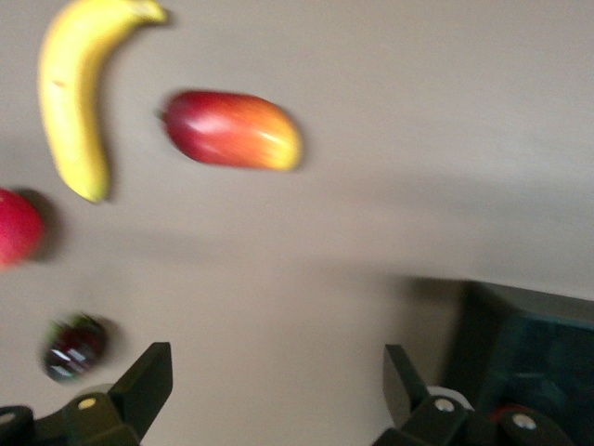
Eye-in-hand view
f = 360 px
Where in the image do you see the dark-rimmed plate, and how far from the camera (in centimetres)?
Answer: dark-rimmed plate not found
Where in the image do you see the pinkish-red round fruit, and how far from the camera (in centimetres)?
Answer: (14, 228), 32.6cm
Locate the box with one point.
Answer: (529, 344)
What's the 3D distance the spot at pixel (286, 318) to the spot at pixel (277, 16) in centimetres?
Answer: 29.1
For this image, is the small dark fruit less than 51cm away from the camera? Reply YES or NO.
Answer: YES
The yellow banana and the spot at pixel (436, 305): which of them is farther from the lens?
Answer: spot at pixel (436, 305)
